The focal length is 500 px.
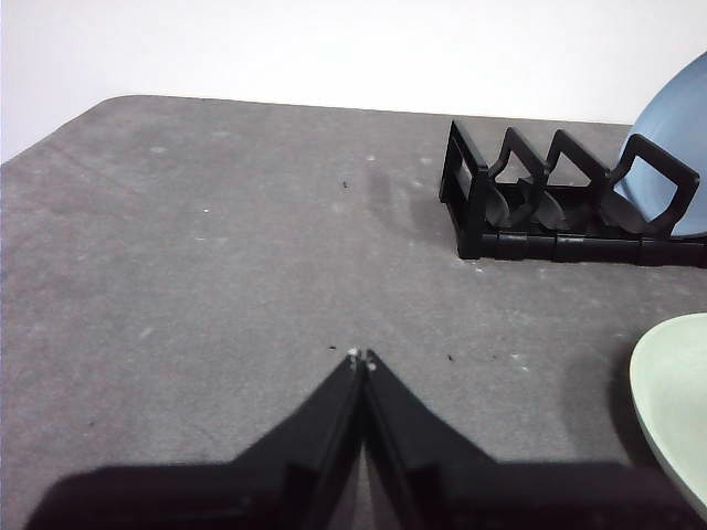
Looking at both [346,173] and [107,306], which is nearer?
[107,306]

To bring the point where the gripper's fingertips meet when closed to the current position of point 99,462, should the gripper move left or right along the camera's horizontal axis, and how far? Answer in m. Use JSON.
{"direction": "left", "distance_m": 0.122}

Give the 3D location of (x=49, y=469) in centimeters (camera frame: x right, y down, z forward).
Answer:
(-14.3, 9.3, 23.0)

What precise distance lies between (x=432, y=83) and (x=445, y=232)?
0.376 m

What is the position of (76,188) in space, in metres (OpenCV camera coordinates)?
(-0.264, -0.072, 0.467)

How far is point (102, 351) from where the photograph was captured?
294mm

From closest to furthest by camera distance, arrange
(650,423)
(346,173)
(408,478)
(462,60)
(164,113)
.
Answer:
(408,478) → (650,423) → (346,173) → (164,113) → (462,60)

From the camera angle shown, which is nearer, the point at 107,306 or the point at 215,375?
the point at 215,375

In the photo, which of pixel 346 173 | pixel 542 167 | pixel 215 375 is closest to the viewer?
pixel 215 375

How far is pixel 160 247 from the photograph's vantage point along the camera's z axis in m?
0.391

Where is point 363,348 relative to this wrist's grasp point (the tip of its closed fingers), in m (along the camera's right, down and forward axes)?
(0.001, 0.025, 0.179)

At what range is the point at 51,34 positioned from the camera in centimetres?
69.0

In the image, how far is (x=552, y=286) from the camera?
383 mm

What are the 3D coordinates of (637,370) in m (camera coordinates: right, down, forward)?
(0.151, 0.058, 0.277)

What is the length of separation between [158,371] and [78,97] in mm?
619

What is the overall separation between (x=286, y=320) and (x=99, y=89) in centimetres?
59.5

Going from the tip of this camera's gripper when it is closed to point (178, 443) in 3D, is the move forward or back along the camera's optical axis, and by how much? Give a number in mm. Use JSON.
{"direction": "forward", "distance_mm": 113}

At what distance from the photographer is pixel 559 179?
566 millimetres

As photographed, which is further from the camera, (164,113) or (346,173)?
(164,113)

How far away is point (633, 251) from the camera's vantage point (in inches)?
16.30

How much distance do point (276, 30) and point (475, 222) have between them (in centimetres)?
46.6

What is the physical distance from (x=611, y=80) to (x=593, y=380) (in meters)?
0.591

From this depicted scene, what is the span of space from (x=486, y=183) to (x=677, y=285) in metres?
0.173

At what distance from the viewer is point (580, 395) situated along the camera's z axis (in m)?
0.291

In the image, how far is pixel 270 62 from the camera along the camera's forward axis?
0.718 meters

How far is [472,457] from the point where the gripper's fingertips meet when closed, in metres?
0.056

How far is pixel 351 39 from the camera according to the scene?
0.703 m
